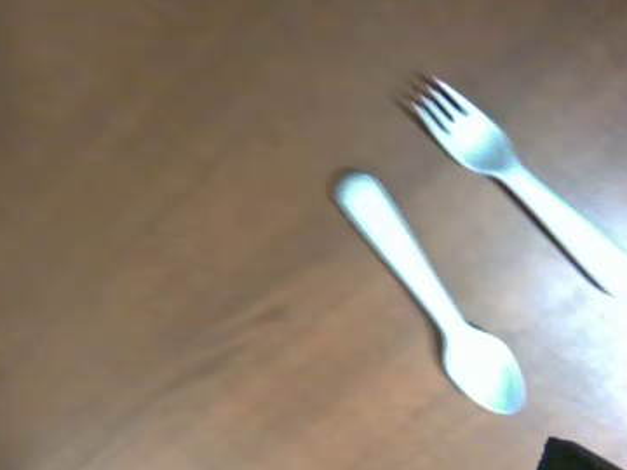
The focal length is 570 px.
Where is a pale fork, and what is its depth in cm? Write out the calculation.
Pixel: (472, 138)
Endpoints: (420, 87), (625, 292)
Apparent size = sqrt((625 - 420)^2 + (292 - 87)^2) = 290 px
Physical size: about 15.6 cm
Distance from the camera = focal length * physical size / apparent size = 570 * 15.6 / 290 = 30.7 cm
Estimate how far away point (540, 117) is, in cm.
29.0
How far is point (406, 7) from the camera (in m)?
0.284
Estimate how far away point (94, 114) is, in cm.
31.2
